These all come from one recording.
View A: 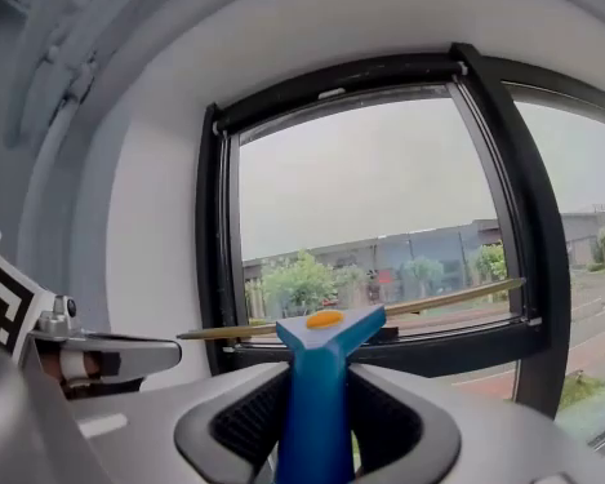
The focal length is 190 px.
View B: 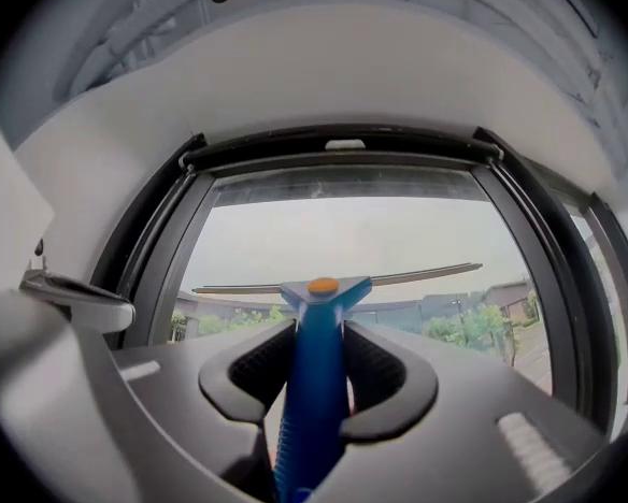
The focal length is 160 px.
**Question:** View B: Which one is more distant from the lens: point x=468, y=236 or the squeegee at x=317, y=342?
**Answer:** point x=468, y=236

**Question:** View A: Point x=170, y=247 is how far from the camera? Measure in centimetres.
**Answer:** approx. 45.4 centimetres

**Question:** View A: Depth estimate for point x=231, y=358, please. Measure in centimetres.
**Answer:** approx. 47.2 centimetres

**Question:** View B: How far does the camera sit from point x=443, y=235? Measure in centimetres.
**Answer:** approx. 26.6 centimetres

